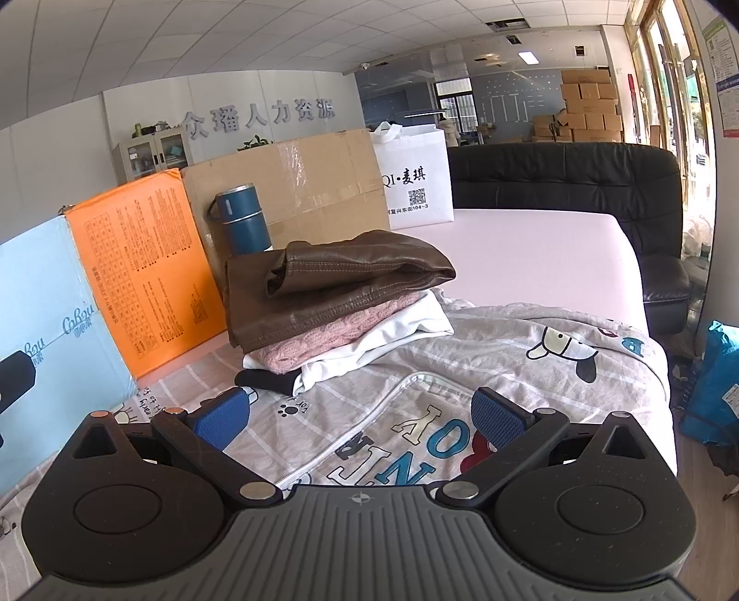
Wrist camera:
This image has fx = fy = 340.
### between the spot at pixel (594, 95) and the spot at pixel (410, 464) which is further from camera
the spot at pixel (594, 95)

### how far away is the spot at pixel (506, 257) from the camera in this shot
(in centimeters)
around 58.7 centimetres

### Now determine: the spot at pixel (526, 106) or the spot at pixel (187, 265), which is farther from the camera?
the spot at pixel (526, 106)

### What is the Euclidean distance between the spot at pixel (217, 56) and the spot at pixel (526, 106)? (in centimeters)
around 528.3 centimetres

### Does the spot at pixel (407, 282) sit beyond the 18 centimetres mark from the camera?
yes

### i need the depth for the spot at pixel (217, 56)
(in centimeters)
around 302.2 centimetres

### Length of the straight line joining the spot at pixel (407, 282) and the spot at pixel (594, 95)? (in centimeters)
around 397.1 centimetres

